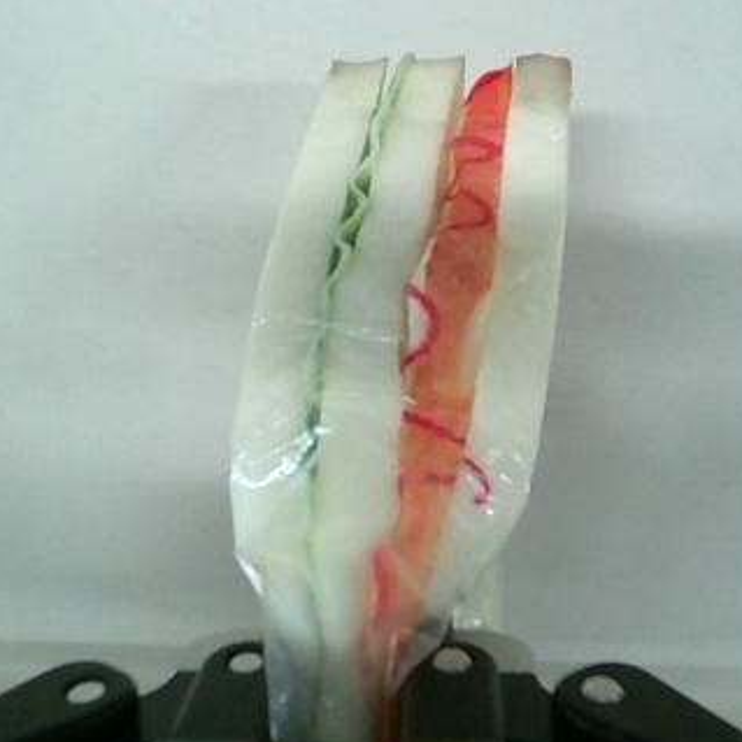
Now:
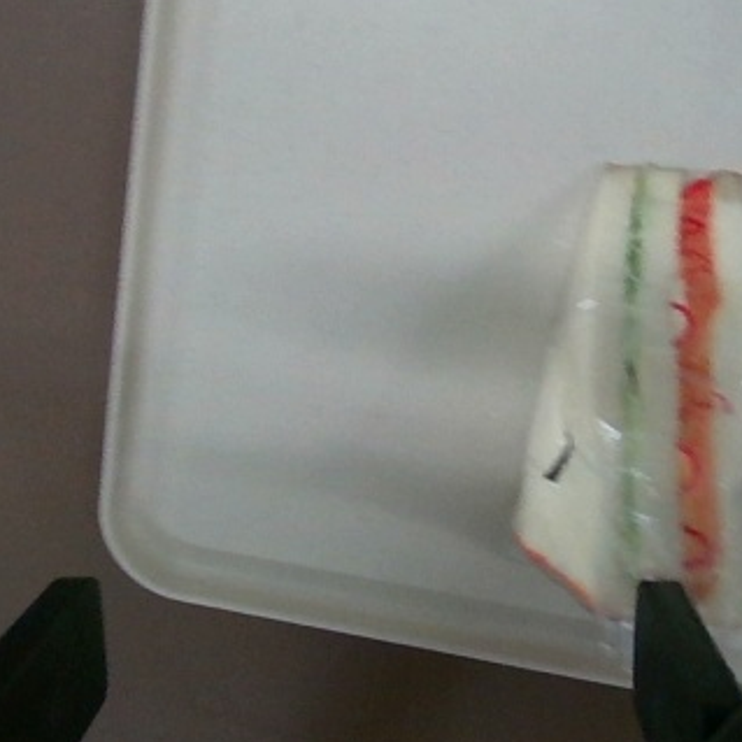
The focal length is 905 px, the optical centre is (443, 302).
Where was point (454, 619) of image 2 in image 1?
hidden
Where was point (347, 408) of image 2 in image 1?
[112, 430]
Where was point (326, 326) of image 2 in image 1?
[64, 324]
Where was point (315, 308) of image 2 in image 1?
[43, 301]
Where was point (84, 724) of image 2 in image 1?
on the gripper
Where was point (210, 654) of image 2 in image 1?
out of view
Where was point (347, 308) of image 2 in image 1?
[88, 296]
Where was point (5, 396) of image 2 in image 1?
out of view
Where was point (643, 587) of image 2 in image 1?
on the gripper
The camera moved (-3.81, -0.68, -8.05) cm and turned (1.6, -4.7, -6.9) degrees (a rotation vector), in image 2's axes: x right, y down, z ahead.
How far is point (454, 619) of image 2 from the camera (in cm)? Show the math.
In image 1: hidden, so can't triangulate
Depth ≈ 34.6 cm
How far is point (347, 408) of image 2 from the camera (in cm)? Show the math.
In image 1: (112, 430)
Lens distortion: small
With the camera's turn undone = (112, 430) rotated by (-1.6, 4.7, 6.9) degrees = (179, 417)
Parallax in x = 179 - 347 = -168 px
Pixels from centre = 179 - 443 = -264 px
Depth = (focal length × move right - pixels from centre × move ahead) / parallax = (905 × (-3.81) - (-264) × (-8.05)) / (-168) = (-3448.05 - 2125.2) / (-168) = -5573.25 / (-168) = 33.2 cm
